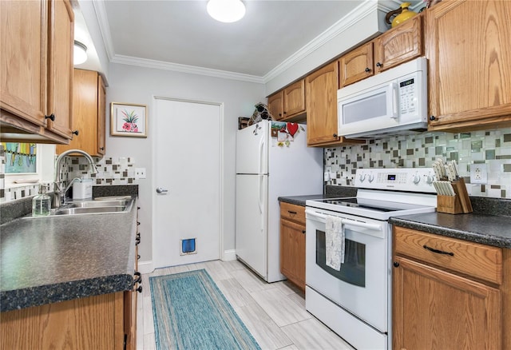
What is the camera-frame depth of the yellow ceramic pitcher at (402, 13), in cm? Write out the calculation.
Opposite edges: (385, 18), (410, 4)
Physical span across the line of sight ≈ 20.4 cm
Span in pixels = √((410 − 385)² + (18 − 4)²) = 29 px
Focal length ≈ 270 px
Distance from the camera = focal length × physical span ÷ span in pixels = 270 × 20.4 ÷ 29 = 189.9 cm
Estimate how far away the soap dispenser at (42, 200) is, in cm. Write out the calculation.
Opposite edges: (41, 184), (41, 215)
Physical span across the line of sight ≈ 18.7 cm
Span in pixels = 215 − 184 = 31 px
Distance from the camera = focal length × physical span ÷ span in pixels = 270 × 18.7 ÷ 31 = 162.9 cm
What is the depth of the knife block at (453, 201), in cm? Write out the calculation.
Opposite edges: (459, 177), (459, 214)
Physical span across the line of sight ≈ 22.2 cm
Span in pixels = 214 − 177 = 37 px
Distance from the camera = focal length × physical span ÷ span in pixels = 270 × 22.2 ÷ 37 = 162.0 cm
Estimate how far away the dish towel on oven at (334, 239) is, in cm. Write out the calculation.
Opposite edges: (334, 216), (335, 270)
Physical span across the line of sight ≈ 36.5 cm
Span in pixels = √((335 − 334)² + (270 − 216)²) = 54 px
Distance from the camera = focal length × physical span ÷ span in pixels = 270 × 36.5 ÷ 54 = 182.5 cm
